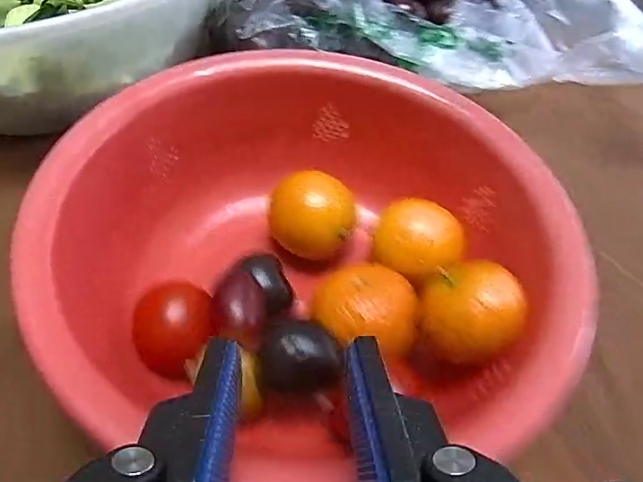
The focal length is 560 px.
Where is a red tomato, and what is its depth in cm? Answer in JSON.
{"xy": [175, 314], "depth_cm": 18.4}
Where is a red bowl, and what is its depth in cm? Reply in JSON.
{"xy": [155, 188], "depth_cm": 22.9}
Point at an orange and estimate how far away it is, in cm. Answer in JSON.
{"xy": [474, 305], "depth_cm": 16.9}
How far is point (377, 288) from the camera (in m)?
0.19
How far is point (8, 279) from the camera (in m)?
0.22
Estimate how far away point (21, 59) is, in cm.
22.8
